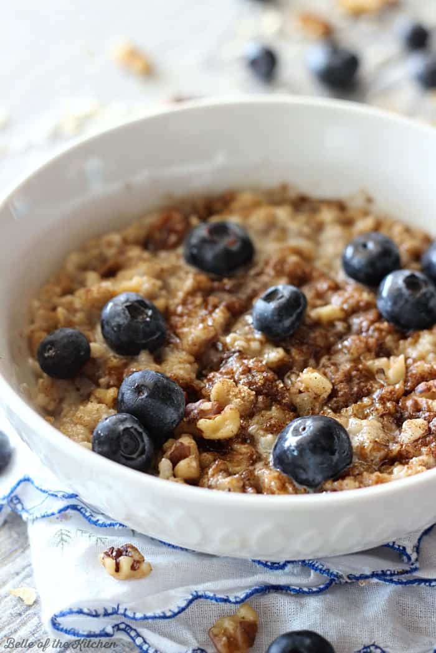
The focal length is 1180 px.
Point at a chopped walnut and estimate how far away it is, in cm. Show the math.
Location: (124, 563)
Endpoints: (98, 556), (151, 569)
Apparent size = √((151 - 98)² + (569 - 556)²) = 55 px
True size ≈ 1.2 cm
Depth = focal length · true size / apparent size = 1180 · 1.2 / 55 = 25.7 cm
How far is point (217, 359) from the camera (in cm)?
28.3
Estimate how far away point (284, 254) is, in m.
0.310
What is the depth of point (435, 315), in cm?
29.0
